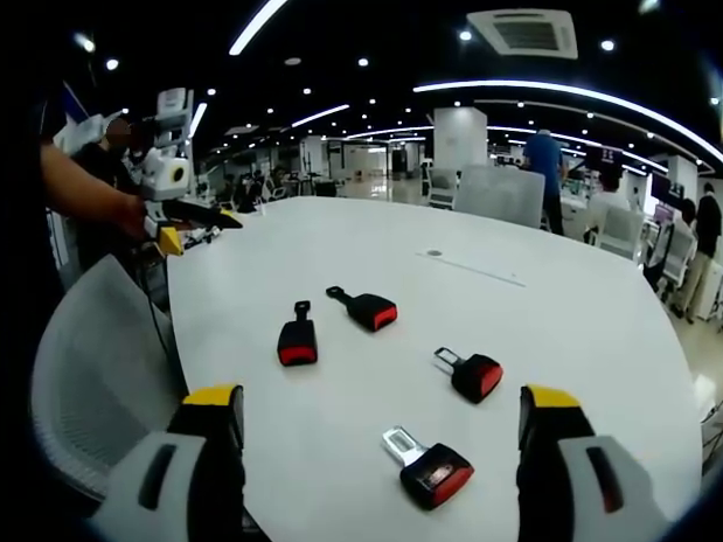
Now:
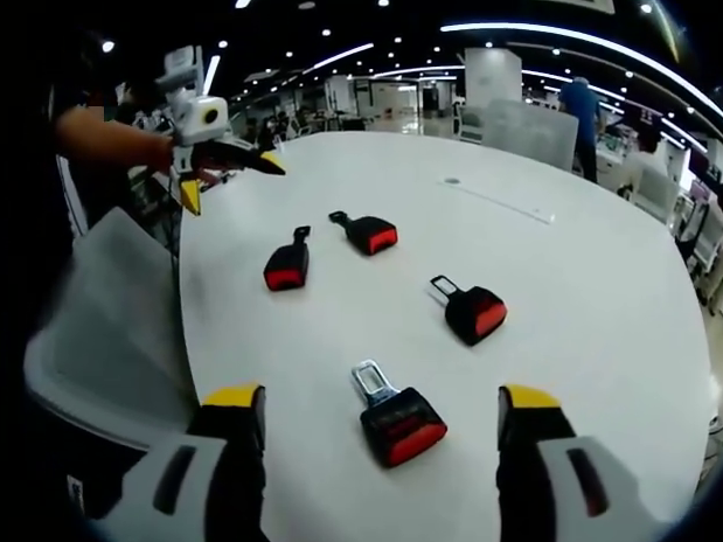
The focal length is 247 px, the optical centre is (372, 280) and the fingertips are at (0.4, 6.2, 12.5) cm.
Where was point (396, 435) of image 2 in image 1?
[434, 482]
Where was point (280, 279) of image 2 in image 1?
[294, 356]
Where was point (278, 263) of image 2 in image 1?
[290, 340]
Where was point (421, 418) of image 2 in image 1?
[453, 465]
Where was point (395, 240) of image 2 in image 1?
[395, 316]
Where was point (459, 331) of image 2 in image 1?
[465, 392]
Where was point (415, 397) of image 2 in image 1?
[444, 450]
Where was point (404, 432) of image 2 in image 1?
[441, 479]
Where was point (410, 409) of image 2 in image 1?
[443, 460]
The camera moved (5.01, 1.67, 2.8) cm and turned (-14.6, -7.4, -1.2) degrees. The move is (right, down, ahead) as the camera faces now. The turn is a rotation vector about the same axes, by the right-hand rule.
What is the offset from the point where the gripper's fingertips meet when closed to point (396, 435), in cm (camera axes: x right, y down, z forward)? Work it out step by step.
In image 1: (434, 482)
Lens distortion: too large to triangulate
Estimated depth ≈ 13.4 cm
Right of the camera ≈ 1.5 cm
Down from the camera ≈ 9.8 cm
From the fingertips = (right, down, depth) - fingertips = (1.5, 9.8, 13.4) - (0.4, 6.2, 12.5) = (1.1, 3.6, 0.9) cm
Is that point where the fingertips would close? no
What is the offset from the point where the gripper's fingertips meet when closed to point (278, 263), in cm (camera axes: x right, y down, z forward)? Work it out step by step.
In image 1: (290, 340)
Lens distortion: small
With the camera's turn undone = (290, 340) rotated by (14.6, 7.4, 1.2) degrees = (325, 274)
Parallax in x = 325 - 278 = 47 px
Pixels from centre = 325 - 372 = -47 px
Depth = (focal length × move right - pixels from centre × move ahead) / parallax = (247 × 5.01 - (-47) × 2.8) / 47 = (1237.47 - (-131.6)) / 47 = 1369.07 / 47 = 29.1 cm
Right of the camera ≈ -11.7 cm
Down from the camera ≈ -2.1 cm
From the fingertips = (right, down, depth) - fingertips = (-11.7, -2.1, 29.1) - (0.4, 6.2, 12.5) = (-12.1, -8.3, 16.6) cm
Is that point where the fingertips would close? no
